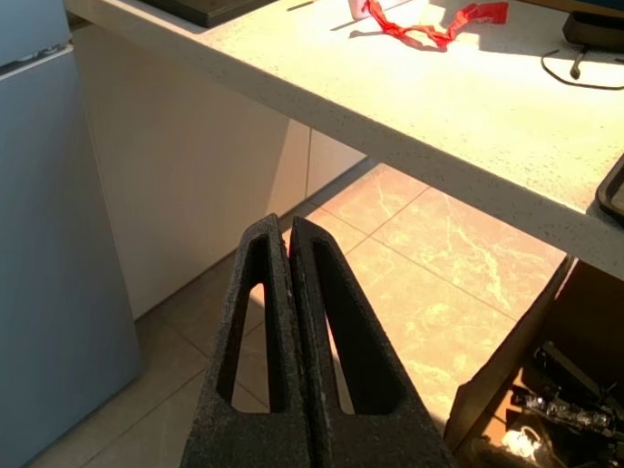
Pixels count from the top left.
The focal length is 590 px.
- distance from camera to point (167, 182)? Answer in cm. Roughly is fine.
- The camera sees point (167, 182) at a depth of 117 cm.
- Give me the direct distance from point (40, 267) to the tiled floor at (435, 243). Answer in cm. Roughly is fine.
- From point (40, 267) to the tiled floor at (435, 243) it is 110 cm.
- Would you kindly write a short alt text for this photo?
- A black gripper points down towards a sunlit floor beside a pale speckled countertop with a red strip lying on it.
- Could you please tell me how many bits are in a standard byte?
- Eight bits
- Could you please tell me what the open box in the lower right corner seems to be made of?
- Probably cardboard
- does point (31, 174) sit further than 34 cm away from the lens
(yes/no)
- Yes
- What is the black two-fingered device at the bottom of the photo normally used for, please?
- It is normally used for gripping and picking up objects.
